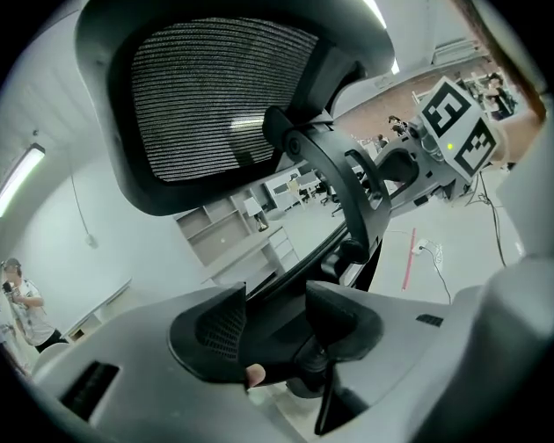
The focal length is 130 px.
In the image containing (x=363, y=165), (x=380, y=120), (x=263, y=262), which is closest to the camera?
(x=363, y=165)

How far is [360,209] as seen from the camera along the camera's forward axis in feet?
0.311

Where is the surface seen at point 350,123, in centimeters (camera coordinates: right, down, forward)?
(285.4, -382.0, 405.8)

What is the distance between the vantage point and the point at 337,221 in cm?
240.7

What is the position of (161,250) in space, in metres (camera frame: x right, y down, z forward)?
(-1.071, 0.276, 0.992)

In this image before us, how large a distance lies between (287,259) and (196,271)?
960mm

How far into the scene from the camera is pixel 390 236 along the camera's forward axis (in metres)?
1.314

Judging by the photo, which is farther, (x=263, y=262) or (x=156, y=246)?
(x=263, y=262)

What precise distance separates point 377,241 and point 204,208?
1431 mm

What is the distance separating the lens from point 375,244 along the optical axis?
10.1 centimetres

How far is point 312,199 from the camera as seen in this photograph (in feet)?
14.918

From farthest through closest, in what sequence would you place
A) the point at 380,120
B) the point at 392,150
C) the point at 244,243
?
the point at 380,120, the point at 244,243, the point at 392,150

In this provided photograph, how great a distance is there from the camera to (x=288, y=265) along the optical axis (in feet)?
4.678

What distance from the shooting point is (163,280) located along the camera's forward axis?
3.211 feet

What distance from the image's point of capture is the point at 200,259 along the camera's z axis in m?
1.251

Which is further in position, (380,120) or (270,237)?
(380,120)

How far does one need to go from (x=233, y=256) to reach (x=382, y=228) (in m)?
1.216

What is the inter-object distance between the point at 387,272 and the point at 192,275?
1875 millimetres

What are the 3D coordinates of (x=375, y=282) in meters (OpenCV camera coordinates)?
(0.890, 0.556, 0.973)

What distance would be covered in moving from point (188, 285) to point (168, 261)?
1.023 feet

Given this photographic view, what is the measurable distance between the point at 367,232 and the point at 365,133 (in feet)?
19.671

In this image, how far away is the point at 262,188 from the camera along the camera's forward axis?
5.061 meters
